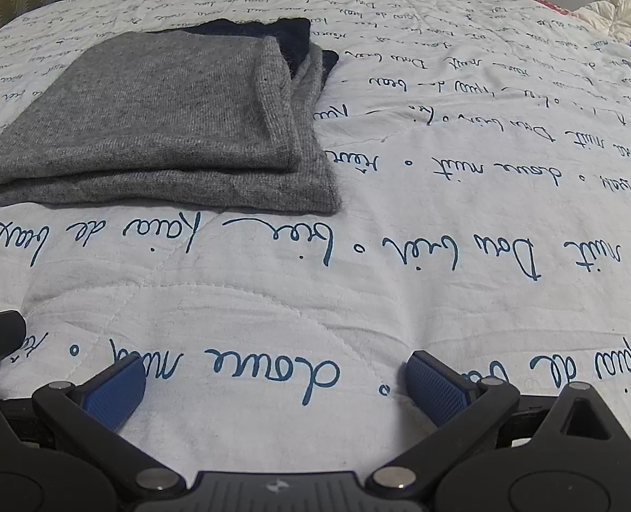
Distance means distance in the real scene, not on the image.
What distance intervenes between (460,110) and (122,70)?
0.824 feet

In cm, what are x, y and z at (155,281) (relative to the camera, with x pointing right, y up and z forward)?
(-6.8, -1.1, 16.2)

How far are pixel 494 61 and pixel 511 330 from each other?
1.127 ft

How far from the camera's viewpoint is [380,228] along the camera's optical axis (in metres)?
0.188

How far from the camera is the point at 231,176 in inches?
7.25

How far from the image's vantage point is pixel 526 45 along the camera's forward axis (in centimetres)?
45.1

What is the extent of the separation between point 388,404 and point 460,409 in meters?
0.042

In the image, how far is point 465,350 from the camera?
148 millimetres

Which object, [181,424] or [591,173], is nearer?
[181,424]

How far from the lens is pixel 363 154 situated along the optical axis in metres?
0.229

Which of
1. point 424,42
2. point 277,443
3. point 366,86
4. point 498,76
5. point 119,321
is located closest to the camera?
point 277,443

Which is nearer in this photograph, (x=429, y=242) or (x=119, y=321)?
(x=119, y=321)

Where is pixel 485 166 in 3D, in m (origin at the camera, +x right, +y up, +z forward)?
(0.105, 0.055, 0.230)

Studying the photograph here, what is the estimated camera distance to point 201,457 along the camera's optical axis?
11.5 centimetres

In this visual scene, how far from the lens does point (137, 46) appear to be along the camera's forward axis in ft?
0.927

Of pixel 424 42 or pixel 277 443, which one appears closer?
pixel 277 443

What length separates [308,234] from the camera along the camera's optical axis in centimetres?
18.1

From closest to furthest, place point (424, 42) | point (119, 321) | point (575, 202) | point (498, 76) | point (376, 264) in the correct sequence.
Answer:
point (119, 321), point (376, 264), point (575, 202), point (498, 76), point (424, 42)

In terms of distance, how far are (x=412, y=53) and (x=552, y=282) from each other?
0.983 feet

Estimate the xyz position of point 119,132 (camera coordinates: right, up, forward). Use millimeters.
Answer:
(-107, 70, 198)

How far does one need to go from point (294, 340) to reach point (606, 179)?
0.247 metres

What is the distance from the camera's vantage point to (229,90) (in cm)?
21.8

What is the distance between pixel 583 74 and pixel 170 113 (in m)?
0.510
